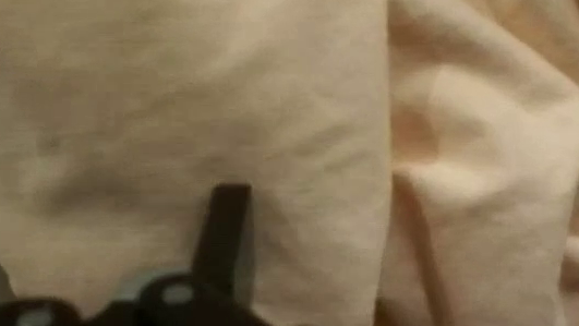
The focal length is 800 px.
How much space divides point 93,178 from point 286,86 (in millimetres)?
43

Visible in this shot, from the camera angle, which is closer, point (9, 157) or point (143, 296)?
point (143, 296)

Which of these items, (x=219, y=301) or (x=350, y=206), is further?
(x=350, y=206)

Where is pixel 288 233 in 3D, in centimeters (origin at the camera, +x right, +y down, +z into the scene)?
(0.0, 1.4, 15.6)

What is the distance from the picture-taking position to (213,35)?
0.495 feet

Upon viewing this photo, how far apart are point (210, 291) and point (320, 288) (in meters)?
0.043

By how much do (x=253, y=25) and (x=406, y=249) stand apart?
0.056 meters

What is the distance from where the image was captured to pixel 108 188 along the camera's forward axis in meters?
0.160

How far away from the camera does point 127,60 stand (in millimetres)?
152

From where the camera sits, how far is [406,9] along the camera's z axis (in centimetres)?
16.2

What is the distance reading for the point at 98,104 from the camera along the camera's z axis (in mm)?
155

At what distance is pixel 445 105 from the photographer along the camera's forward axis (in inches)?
6.41

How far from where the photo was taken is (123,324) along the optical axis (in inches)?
4.65

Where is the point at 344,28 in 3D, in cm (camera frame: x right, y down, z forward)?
(1.1, -2.6, 15.5)

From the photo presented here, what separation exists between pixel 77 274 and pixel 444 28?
0.089 metres

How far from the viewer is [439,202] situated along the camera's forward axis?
0.158 meters

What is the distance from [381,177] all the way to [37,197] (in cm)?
6.9

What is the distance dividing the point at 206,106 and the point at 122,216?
29 millimetres

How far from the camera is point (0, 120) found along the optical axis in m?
0.160

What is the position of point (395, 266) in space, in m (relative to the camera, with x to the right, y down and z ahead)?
(0.022, 0.021, 0.165)
